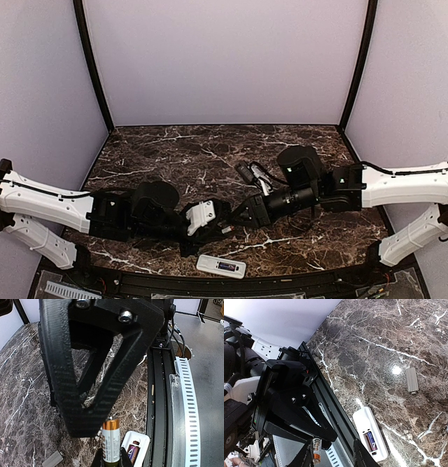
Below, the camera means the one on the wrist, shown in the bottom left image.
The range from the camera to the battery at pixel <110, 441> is 69 mm.
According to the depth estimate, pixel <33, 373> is 369 mm from the camera.
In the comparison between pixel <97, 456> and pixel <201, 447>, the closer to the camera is pixel <97, 456>.
